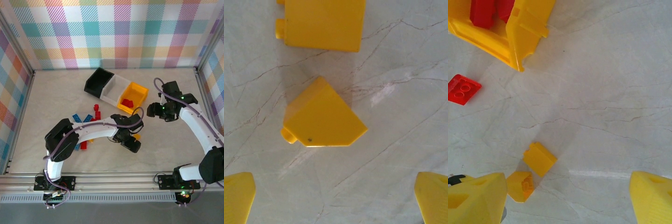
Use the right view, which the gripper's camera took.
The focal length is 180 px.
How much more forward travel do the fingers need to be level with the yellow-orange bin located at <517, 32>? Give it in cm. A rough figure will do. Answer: 13 centimeters
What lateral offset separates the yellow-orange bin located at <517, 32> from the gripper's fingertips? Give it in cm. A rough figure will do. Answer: 5 centimeters to the left
